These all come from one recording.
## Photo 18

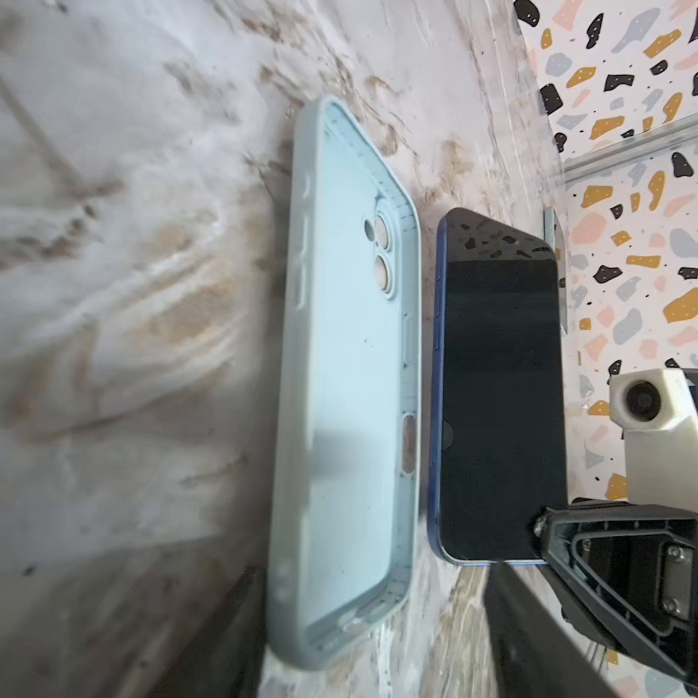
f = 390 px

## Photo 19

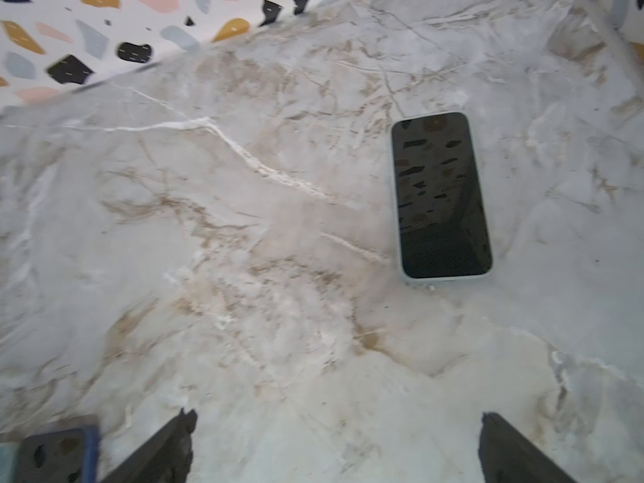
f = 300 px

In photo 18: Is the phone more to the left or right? right
